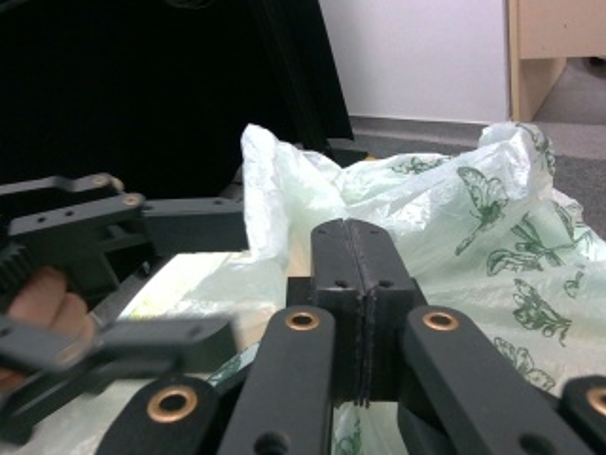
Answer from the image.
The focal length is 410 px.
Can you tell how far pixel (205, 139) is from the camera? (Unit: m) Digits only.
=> 1.563
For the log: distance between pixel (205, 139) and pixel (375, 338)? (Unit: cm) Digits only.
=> 157.3
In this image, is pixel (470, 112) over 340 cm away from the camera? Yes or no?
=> No
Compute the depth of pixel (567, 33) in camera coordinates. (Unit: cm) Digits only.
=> 125.4
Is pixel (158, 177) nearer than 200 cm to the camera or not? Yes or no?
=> Yes
